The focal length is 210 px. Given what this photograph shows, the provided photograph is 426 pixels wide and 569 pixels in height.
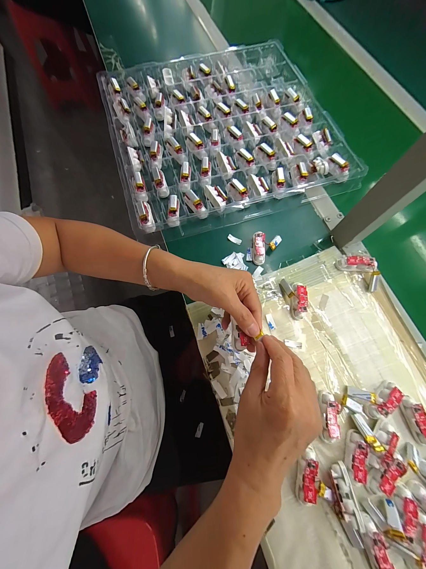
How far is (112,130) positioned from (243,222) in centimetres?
33.8

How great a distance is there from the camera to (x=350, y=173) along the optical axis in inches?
16.11

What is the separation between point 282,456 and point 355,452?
0.164 m

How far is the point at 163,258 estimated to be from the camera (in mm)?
271

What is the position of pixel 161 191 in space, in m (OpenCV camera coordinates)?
(-0.100, -0.180, 0.402)

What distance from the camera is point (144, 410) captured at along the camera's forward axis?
34.8 centimetres

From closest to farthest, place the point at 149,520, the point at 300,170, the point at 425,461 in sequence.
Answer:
the point at 425,461 < the point at 300,170 < the point at 149,520

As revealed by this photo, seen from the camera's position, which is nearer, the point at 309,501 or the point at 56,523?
the point at 56,523

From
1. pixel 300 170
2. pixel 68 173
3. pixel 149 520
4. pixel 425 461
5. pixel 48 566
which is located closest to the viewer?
pixel 48 566

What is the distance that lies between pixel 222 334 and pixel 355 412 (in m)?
0.217

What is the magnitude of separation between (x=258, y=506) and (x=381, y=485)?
19.5cm

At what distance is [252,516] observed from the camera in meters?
0.182

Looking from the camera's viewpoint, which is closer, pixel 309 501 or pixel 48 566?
pixel 48 566

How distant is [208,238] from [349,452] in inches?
15.07

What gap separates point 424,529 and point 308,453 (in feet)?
0.489

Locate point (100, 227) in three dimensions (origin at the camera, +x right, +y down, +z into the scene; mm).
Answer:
(-167, -85, 308)

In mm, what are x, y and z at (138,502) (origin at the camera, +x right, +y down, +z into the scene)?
(-180, 527, 503)

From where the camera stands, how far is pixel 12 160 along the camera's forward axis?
1479mm

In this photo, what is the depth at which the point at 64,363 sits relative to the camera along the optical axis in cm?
24.3

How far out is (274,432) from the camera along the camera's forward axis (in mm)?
181

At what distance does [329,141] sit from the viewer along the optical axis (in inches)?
17.13

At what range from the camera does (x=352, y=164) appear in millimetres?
414

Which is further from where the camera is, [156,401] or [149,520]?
[149,520]
